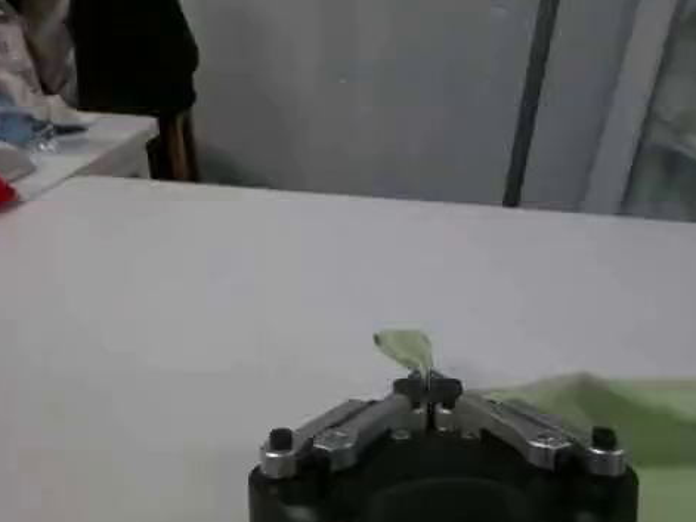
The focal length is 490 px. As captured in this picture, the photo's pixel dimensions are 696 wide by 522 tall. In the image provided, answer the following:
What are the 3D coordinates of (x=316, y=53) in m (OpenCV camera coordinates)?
(-0.102, -0.713, 1.705)

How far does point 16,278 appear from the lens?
1.436 feet

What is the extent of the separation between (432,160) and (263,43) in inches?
28.21

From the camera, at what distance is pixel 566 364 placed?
0.355 m

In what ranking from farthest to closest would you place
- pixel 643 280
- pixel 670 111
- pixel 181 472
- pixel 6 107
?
pixel 670 111 → pixel 6 107 → pixel 643 280 → pixel 181 472

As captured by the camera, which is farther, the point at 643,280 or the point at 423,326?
the point at 643,280

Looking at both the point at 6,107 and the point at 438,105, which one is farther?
the point at 438,105

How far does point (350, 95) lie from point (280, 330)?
4.979 feet

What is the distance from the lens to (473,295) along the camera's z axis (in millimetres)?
434

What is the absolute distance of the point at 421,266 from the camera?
47.2 cm

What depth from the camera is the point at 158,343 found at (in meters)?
0.369

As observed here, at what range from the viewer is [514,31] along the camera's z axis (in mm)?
1602

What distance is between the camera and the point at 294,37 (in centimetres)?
168.9

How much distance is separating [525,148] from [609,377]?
158.0 cm

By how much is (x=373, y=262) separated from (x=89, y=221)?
11.81 inches

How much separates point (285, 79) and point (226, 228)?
1371mm

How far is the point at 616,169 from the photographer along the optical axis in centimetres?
157.8

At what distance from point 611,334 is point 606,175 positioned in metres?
1.489

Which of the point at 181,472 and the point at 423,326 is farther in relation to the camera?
the point at 423,326

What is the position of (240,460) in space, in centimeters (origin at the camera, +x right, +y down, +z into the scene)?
(-6.1, 11.4, 28.3)

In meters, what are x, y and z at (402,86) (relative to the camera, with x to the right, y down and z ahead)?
(0.197, -0.618, 1.723)

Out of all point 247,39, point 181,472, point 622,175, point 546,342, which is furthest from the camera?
point 247,39

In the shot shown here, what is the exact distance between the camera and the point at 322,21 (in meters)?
1.657
